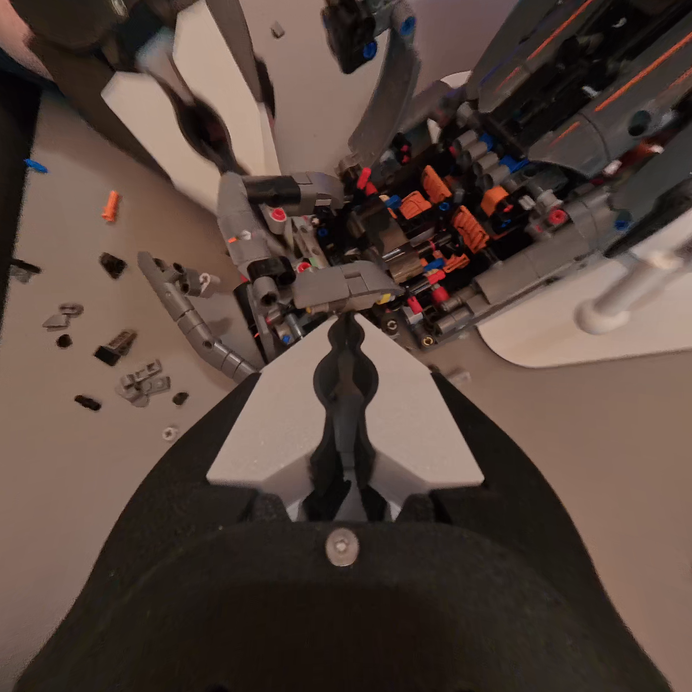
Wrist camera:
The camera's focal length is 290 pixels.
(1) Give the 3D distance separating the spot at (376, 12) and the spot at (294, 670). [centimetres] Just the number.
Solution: 18.0
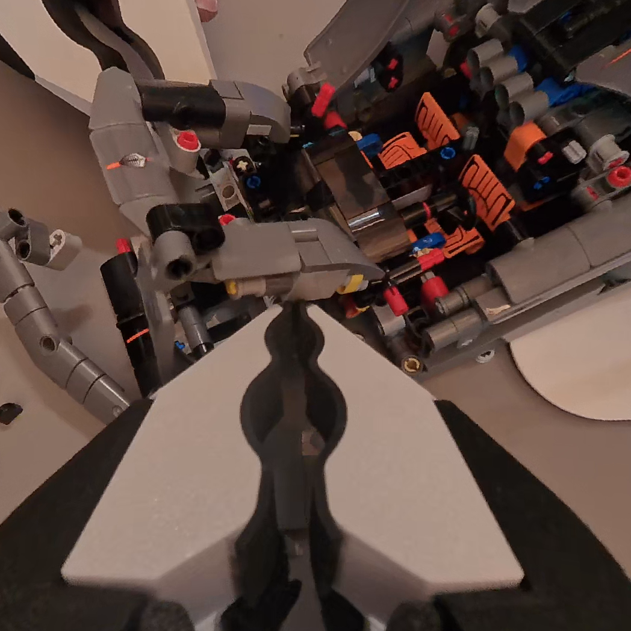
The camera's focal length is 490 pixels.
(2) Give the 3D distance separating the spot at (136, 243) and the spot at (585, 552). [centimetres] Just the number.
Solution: 18.6
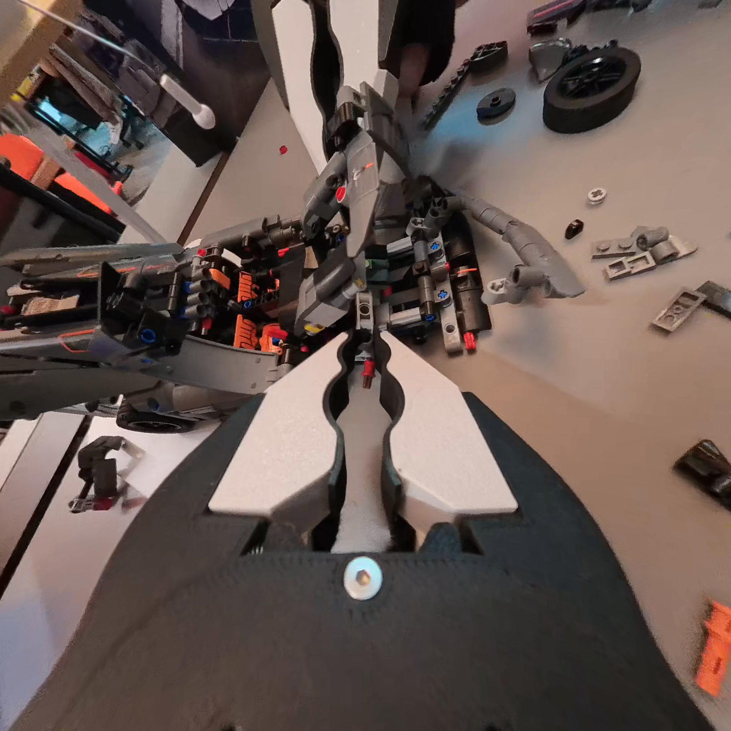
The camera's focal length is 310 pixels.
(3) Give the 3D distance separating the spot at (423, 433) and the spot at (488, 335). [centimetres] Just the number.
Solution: 9.6
